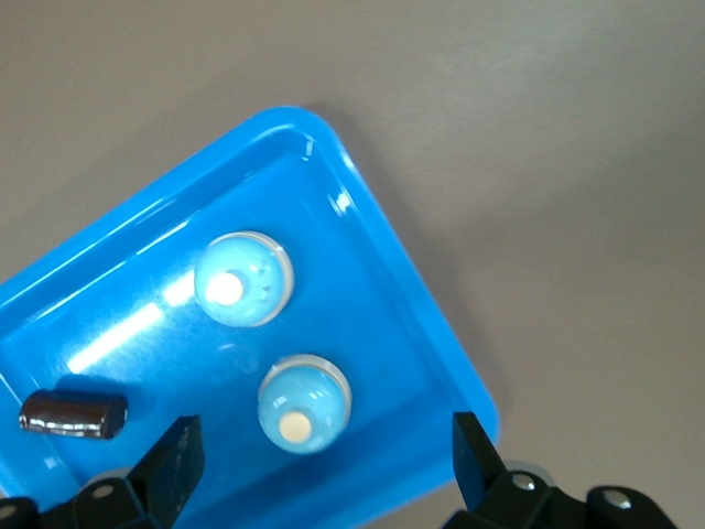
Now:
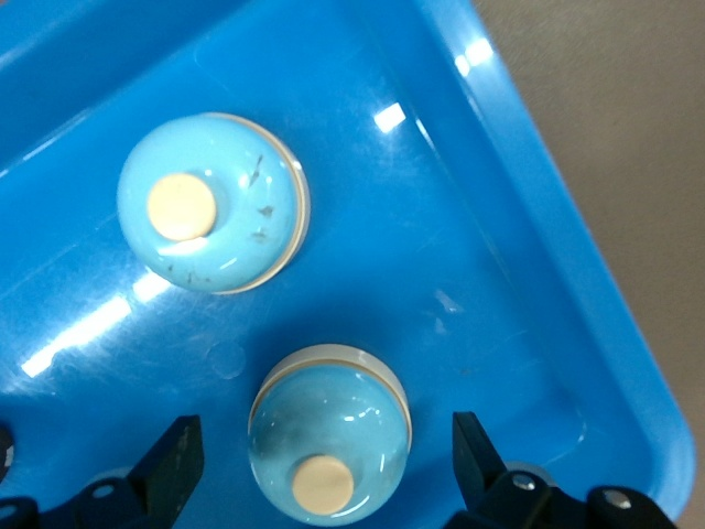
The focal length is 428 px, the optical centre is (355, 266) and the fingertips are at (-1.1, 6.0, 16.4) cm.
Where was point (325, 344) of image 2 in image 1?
[301, 354]
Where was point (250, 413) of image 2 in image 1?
[259, 392]
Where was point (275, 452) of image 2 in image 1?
[272, 412]
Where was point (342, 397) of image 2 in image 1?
[307, 382]
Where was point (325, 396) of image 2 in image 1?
[298, 382]
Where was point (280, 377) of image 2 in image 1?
[276, 373]
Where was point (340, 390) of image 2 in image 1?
[307, 379]
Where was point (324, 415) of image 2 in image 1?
[297, 392]
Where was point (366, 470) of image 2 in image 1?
[318, 421]
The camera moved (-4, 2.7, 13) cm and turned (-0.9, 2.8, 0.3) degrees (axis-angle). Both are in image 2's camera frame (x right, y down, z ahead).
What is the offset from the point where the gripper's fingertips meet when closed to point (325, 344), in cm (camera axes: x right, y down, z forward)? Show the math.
Same point in image 1: (301, 354)
Lens distortion: small
Corrected for the turn = (301, 354) rotated by (0.9, -2.8, -0.3) degrees = (280, 348)
Shift in x = 280 - 325 = -45 px
Pixels from centre = 280 - 355 = -75 px
Depth = (focal length × move right - pixels from centre × move ahead) / shift = (428 × (-4) - (-75) × 13) / (-45) = (-1712 - (-975)) / (-45) = -737 / (-45) = 16.4 cm
Right of the camera = (x - centre x) × depth / focal length = (325 - 355) × 16.4 / 428 = -1.1 cm
Down from the camera = (y - centre y) × depth / focal length = (344 - 266) × 16.4 / 428 = 3.0 cm
Offset = (right, down, depth) - fingertips = (-1.1, 3.0, 16.4) - (-1.1, 6.0, 16.4) = (0.0, -3.0, 0.0) cm
Would closing now pinch that exact spot? no
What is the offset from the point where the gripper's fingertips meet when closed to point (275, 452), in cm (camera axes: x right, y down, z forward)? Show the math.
Same point in image 1: (272, 412)
Lens distortion: small
Corrected for the turn = (272, 412) rotated by (0.9, -2.8, -0.3) degrees = (251, 407)
Shift in y = 407 - 452 = -45 px
Pixels from centre = 407 - 266 = 141 px
Depth = (focal length × move down - pixels from centre × move ahead) / shift = (428 × 2.7 - 141 × 13) / (-45) = (1155.6 - 1833) / (-45) = -677.4 / (-45) = 15.1 cm
Right of the camera = (x - centre x) × depth / focal length = (275 - 355) × 15.1 / 428 = -2.8 cm
Down from the camera = (y - centre y) × depth / focal length = (452 - 266) × 15.1 / 428 = 6.6 cm
Offset = (right, down, depth) - fingertips = (-2.8, 6.6, 15.1) - (-1.1, 6.0, 16.4) = (-1.7, 0.6, -1.3) cm
Would closing now pinch that exact spot? yes
